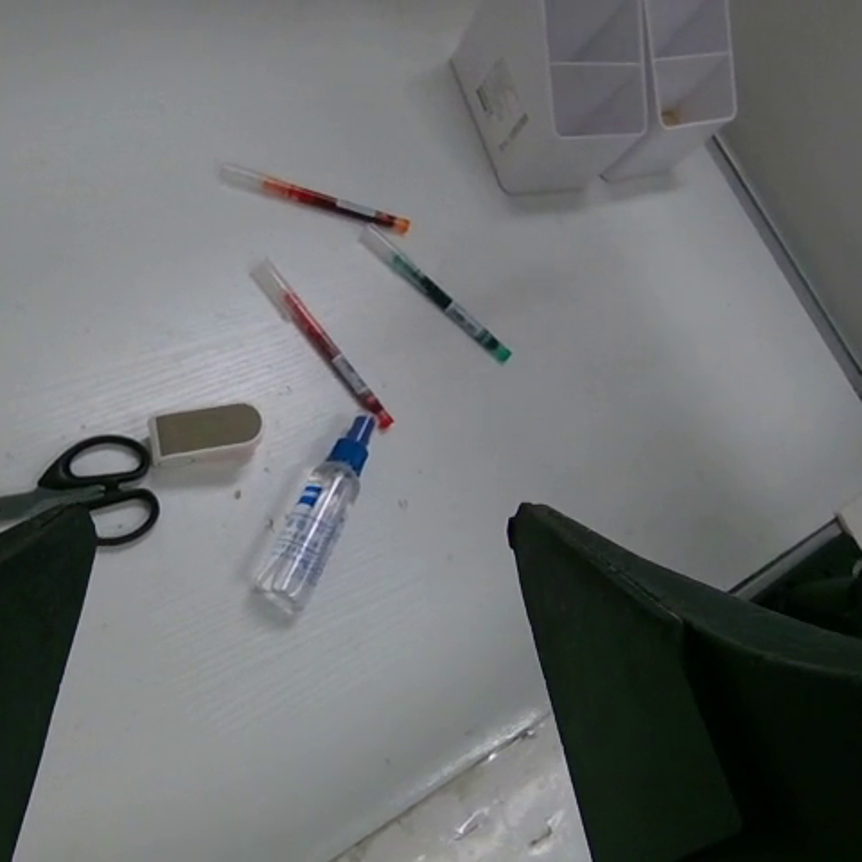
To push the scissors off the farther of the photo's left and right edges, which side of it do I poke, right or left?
Left

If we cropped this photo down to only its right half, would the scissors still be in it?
No

